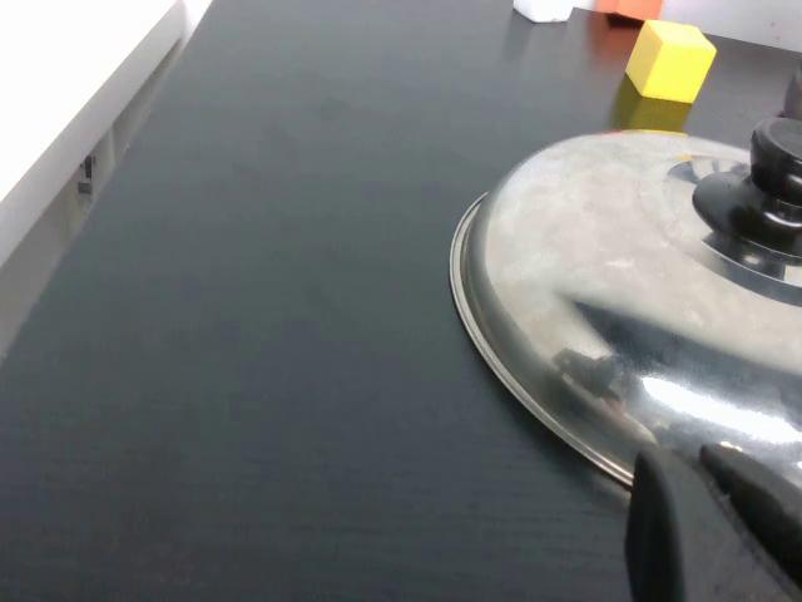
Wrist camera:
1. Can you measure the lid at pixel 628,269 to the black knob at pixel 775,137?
Close to 7.0 cm.
